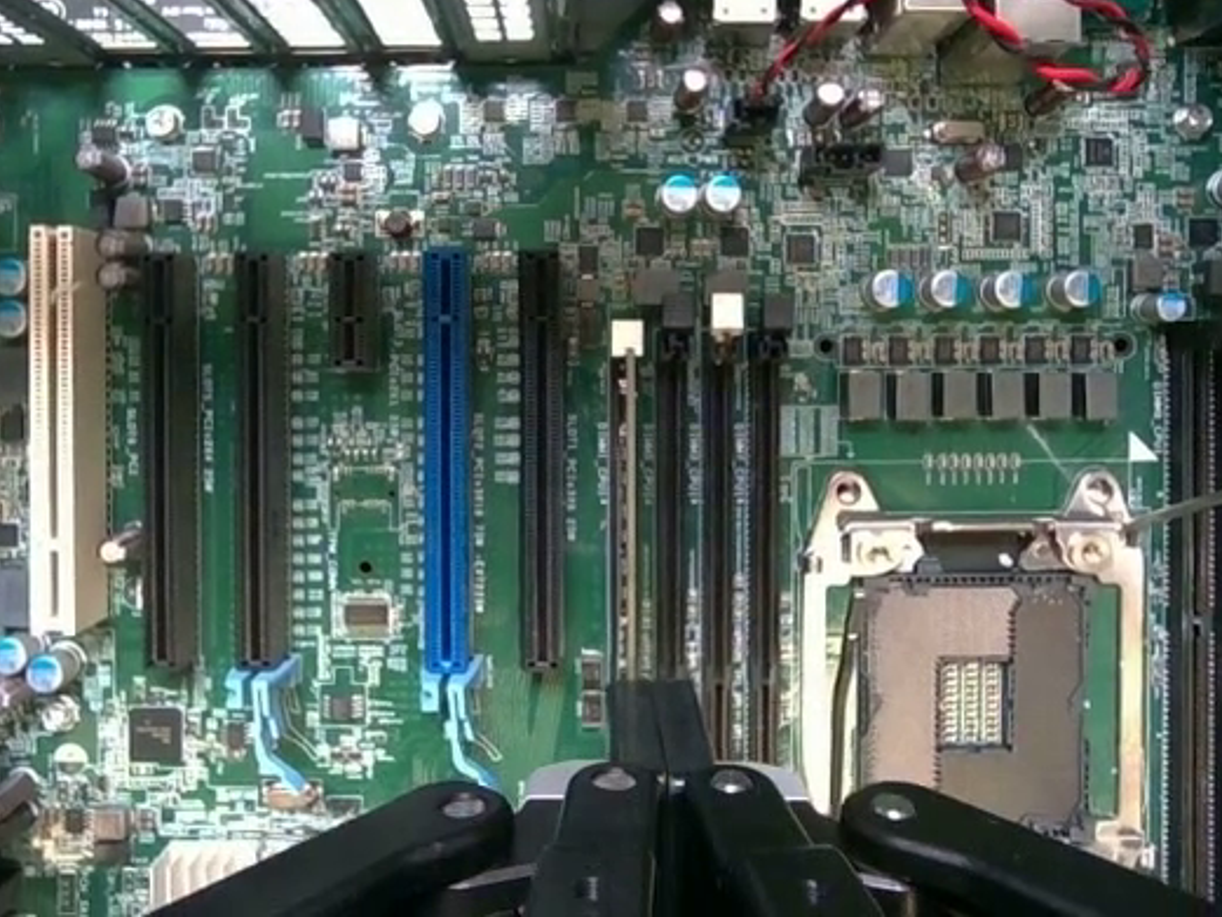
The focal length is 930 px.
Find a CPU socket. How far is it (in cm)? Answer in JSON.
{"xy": [974, 683], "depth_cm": 20.4}
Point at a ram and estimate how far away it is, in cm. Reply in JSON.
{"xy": [627, 521], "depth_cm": 20.3}
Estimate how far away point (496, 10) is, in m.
0.18
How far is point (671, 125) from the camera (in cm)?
20.5
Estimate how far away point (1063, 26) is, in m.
0.17
